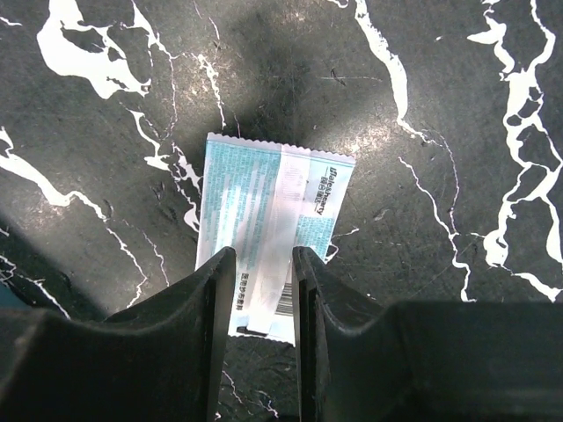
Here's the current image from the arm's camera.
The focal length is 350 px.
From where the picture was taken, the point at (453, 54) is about 12.9 cm away.
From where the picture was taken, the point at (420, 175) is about 14.8 cm away.
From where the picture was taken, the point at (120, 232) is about 15.4 cm away.
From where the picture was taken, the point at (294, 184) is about 14.1 cm away.
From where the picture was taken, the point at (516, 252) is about 16.6 cm away.
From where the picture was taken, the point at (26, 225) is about 15.0 cm away.
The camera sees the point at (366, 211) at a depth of 15.4 cm.
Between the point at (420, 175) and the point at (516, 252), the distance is 6.7 cm.
